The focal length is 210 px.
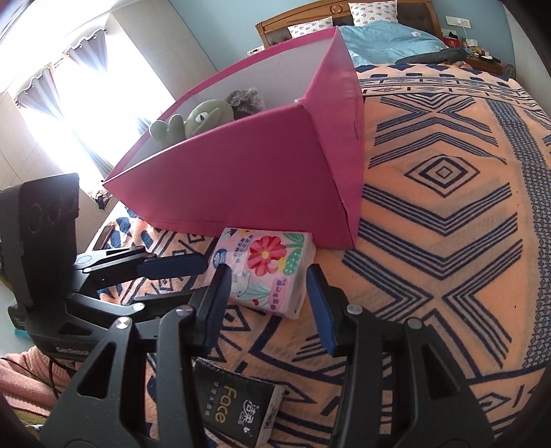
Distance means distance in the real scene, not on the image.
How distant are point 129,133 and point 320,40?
2.590 meters

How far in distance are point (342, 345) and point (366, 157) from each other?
0.166 metres

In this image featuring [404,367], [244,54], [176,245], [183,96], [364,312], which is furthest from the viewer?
[244,54]

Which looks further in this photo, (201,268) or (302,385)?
(201,268)

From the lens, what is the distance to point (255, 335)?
13.2 centimetres

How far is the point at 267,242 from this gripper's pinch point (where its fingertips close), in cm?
2.2

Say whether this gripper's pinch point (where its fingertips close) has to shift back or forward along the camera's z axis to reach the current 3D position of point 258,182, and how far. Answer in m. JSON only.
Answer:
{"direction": "back", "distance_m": 0.023}

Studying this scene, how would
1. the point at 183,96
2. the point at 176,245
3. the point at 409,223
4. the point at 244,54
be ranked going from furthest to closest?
the point at 244,54 > the point at 183,96 > the point at 176,245 > the point at 409,223

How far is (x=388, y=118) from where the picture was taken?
0.630 ft

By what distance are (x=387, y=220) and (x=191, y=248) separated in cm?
19.3

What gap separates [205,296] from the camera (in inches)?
3.48

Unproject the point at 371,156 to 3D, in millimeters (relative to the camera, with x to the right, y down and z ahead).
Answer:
(97, -55, 174)

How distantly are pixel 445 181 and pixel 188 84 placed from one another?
2.808m

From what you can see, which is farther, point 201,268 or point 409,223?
point 201,268

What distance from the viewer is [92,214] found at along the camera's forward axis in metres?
1.586

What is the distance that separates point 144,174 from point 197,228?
83mm

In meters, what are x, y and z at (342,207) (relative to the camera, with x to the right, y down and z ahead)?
(0.038, -0.004, 0.102)

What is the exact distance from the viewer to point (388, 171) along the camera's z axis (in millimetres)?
156

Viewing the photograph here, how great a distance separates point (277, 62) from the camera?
0.244 m

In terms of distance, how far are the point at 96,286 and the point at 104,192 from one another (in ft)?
7.223

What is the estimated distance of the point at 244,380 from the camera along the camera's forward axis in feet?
0.321

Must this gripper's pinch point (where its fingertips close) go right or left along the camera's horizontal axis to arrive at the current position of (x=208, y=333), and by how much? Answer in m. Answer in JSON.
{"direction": "left", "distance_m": 0.023}

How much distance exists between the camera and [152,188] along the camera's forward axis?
160mm

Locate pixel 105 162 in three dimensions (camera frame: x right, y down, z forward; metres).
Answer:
(-1.805, -0.602, 1.816)

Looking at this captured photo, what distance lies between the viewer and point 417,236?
115mm

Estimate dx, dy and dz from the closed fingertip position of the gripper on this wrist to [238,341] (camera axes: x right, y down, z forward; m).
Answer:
(-0.022, 0.054, 0.005)

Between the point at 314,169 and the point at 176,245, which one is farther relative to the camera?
the point at 176,245
